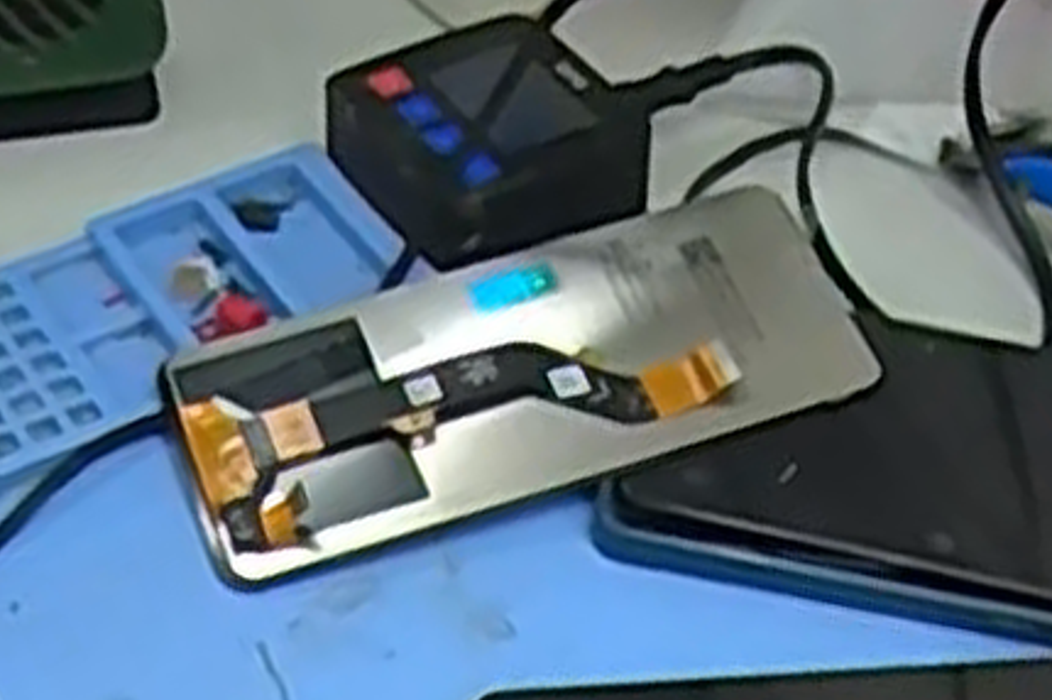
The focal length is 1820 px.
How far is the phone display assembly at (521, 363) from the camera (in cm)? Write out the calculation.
Edge pixels: (190, 481), (830, 281)
Real span ~ 16.4 cm
Span in pixels = sqrt((830 - 190)**2 + (481 - 281)**2) = 671 px
Distance = focal length * real span / span in pixels = 1820 * 16.4 / 671 = 44.5 cm
